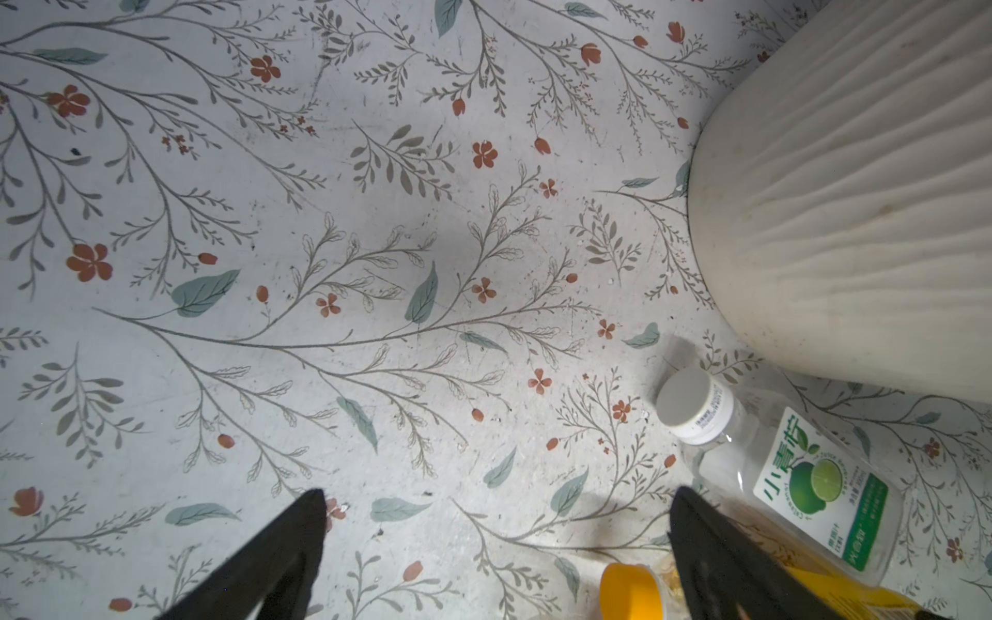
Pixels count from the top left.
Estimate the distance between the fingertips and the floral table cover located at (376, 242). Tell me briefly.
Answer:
That's about 152 millimeters.
